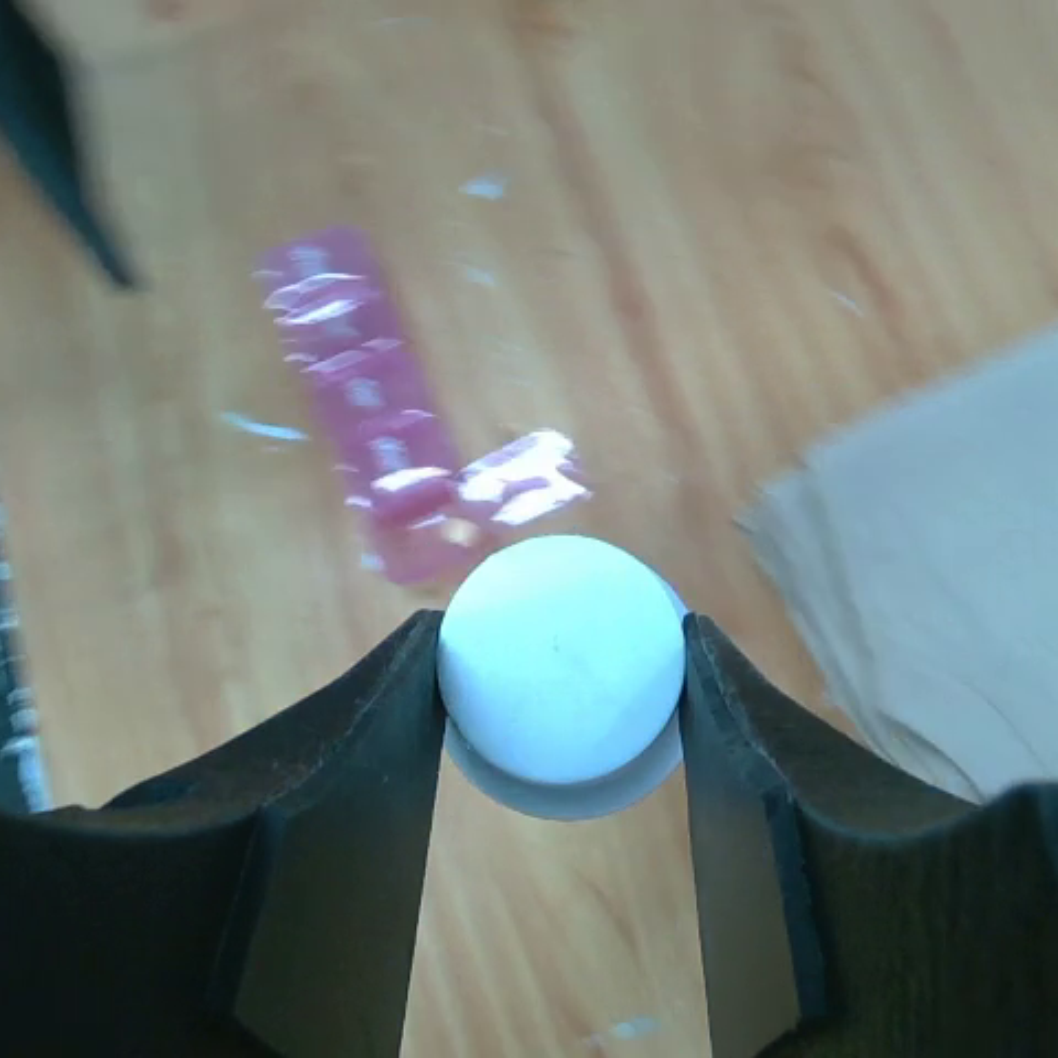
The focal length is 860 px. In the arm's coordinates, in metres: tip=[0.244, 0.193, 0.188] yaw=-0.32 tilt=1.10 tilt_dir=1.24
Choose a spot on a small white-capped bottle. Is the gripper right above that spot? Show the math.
Small white-capped bottle: pixel (560, 657)
Where the gripper would land: (564, 636)
Gap right in the picture ≈ 0.000 m
Gap up in the picture ≈ -0.005 m
Picture right, in the arm's axes = (cos(yaw), sin(yaw)) = (cos(-0.32), sin(-0.32)) = (0.949, -0.315)
Picture up, in the arm's axes = (-sin(yaw), cos(yaw)) = (0.315, 0.949)
Move = gap right × picture right + gap up × picture up = 0.000 × (0.949, -0.315) + (-0.005) × (0.315, 0.949) = (-0.002, -0.005) m
Goal = tip + move = (0.244, 0.193) + (-0.002, -0.005) = (0.242, 0.188) m
Length of the move = √((-0.002)² + (-0.005)²) = 0.005 m
Lined up (within 0.02 m)? 0.005 < 0.02, so yes
